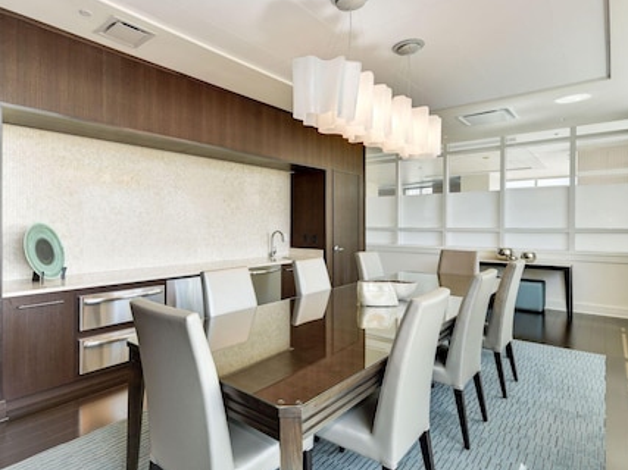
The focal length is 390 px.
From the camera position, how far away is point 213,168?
4.49 metres

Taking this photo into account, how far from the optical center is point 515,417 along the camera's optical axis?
2749mm

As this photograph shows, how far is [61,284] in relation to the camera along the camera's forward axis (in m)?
2.70

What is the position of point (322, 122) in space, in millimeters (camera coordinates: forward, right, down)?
(2595, 42, -750)

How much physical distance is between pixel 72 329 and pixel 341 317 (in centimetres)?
194

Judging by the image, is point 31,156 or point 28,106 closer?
point 28,106

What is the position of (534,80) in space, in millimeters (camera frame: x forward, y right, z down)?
(4060, 2121, -1523)

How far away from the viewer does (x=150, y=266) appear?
3.79 meters

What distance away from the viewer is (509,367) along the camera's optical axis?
3.69 meters

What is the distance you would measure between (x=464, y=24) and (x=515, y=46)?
0.67m

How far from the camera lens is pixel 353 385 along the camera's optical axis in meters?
1.53

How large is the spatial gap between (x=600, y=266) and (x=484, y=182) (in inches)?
75.5

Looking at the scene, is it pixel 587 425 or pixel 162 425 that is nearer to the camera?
pixel 162 425

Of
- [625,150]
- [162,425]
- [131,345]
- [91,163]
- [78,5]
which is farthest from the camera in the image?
[625,150]

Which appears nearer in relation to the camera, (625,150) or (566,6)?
(566,6)

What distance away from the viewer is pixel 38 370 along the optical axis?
8.12 feet

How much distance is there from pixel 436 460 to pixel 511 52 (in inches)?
124

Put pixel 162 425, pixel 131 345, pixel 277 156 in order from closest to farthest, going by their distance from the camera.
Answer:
pixel 162 425, pixel 131 345, pixel 277 156

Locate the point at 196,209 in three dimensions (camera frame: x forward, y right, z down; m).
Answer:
(4.28, -1.36, -0.29)

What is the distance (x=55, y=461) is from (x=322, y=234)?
3941 mm

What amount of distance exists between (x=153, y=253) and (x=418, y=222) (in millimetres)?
4882

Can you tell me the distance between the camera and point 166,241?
13.0ft

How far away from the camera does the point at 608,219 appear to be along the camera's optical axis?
5.81m
